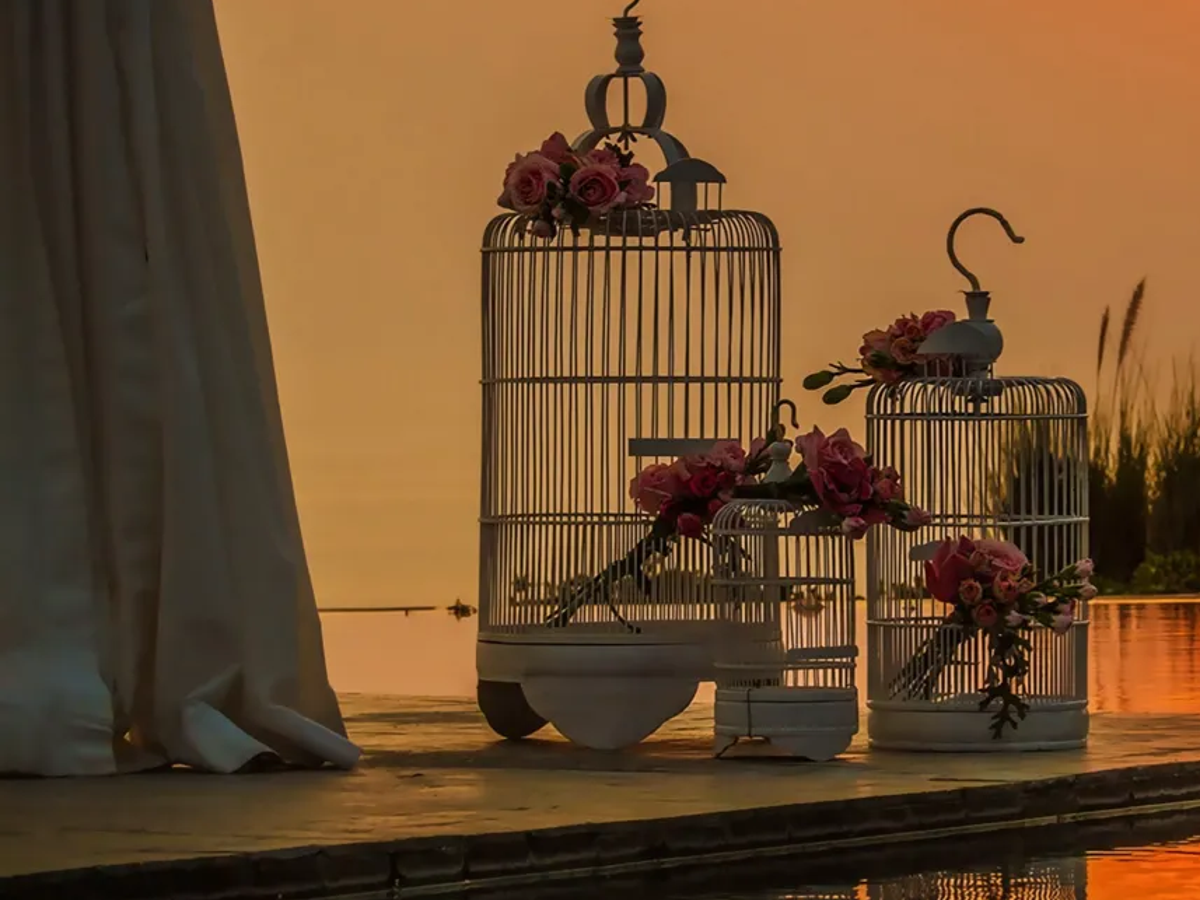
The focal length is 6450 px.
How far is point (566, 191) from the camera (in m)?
14.224
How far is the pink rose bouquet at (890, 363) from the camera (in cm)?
1400.1
